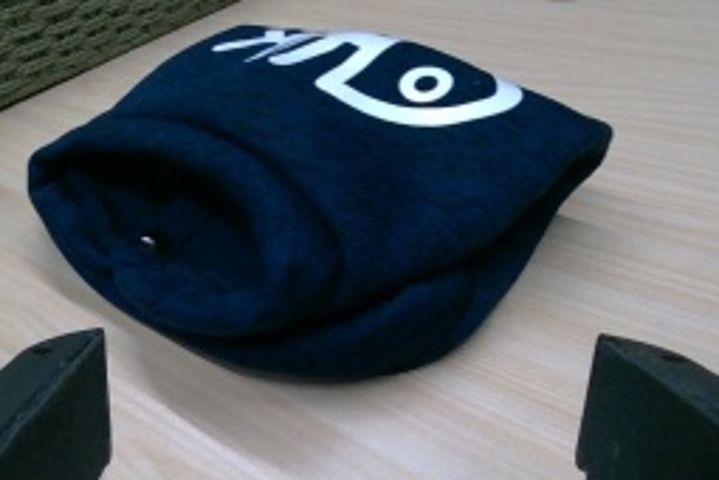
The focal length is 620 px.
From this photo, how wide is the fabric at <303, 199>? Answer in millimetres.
I'd put it at 166 mm.
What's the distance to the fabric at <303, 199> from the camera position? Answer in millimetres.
189 mm from the camera.
